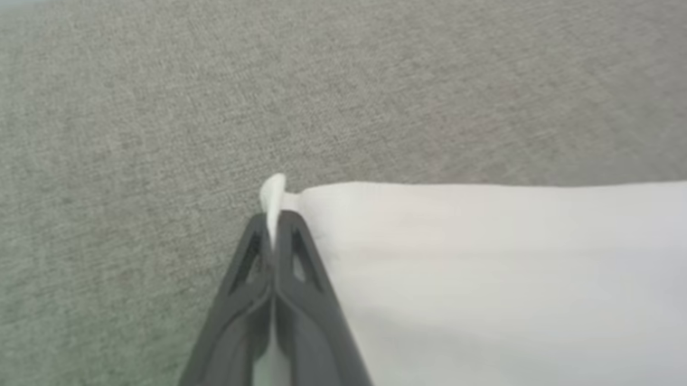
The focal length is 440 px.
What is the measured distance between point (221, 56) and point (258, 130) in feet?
0.086

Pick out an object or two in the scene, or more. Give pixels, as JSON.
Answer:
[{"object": "white sleeve", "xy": [540, 303]}]

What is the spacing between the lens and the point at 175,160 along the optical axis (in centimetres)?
9.4

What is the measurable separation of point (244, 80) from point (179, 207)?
0.127 ft

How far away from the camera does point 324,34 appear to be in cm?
12.2

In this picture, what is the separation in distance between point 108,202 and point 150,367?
1.40 inches

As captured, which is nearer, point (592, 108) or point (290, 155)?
point (290, 155)

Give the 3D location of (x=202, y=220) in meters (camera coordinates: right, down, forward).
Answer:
(-0.030, 0.006, 0.088)

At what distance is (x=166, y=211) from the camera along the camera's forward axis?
3.45 inches

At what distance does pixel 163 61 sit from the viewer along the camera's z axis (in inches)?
4.25

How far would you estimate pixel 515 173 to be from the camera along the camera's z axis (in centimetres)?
11.2

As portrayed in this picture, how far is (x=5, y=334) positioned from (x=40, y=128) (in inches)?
1.92

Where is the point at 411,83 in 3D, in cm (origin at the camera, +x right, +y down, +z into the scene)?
(1.7, -2.8, 11.7)

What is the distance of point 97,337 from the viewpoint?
7.2 cm

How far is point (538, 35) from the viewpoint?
0.135m

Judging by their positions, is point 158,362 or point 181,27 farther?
point 181,27

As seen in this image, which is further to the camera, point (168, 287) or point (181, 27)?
point (181, 27)

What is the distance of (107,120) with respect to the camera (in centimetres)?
9.6
